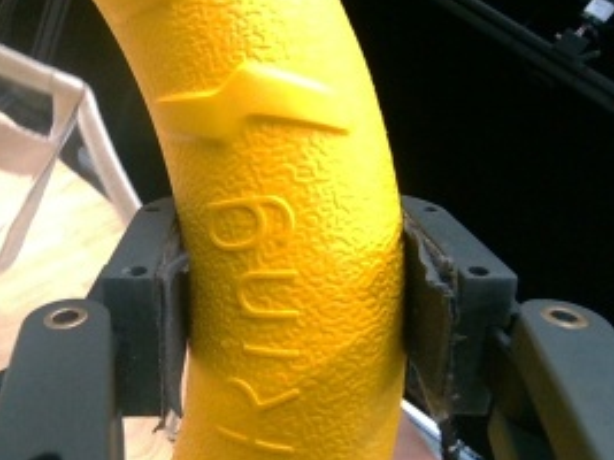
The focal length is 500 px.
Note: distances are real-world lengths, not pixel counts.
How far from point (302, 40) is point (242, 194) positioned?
0.089 feet

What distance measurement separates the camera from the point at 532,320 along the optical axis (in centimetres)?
7.6

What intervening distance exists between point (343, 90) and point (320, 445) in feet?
0.198

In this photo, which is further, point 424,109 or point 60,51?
point 60,51

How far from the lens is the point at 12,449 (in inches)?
1.92

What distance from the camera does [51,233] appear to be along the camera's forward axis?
428 mm

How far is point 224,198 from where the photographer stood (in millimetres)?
83

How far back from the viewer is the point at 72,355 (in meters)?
0.063

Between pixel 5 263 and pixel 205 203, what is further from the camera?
pixel 5 263

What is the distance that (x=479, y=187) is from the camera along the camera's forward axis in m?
1.110

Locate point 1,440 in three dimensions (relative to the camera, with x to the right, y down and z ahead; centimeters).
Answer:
(-3.3, 2.3, 5.0)

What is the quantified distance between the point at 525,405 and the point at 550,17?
108.0 cm

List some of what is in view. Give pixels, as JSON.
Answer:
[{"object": "yellow ring", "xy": [286, 267]}]

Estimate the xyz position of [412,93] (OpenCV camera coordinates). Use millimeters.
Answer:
(221, -290, 1094)

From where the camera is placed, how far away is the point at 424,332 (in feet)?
0.296

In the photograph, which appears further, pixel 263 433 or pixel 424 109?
pixel 424 109

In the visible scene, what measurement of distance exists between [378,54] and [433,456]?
0.922 m

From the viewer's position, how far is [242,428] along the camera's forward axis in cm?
8.4
